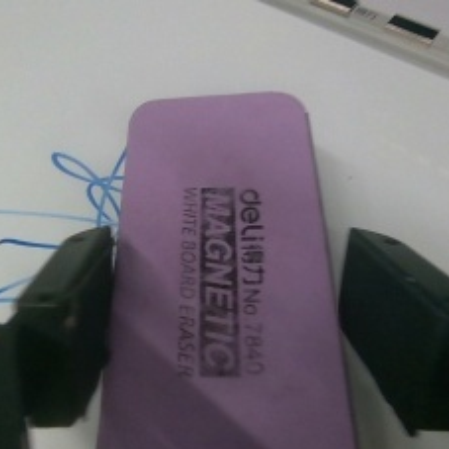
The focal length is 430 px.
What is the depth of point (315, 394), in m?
0.074
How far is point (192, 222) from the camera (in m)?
0.090
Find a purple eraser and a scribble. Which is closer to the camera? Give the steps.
Purple eraser: pixel (224, 398), depth ≈ 7.6 cm
Scribble: pixel (103, 192), depth ≈ 14.6 cm
Compare the depths: 7.6 < 14.6
Answer: purple eraser
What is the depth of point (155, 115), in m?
0.103
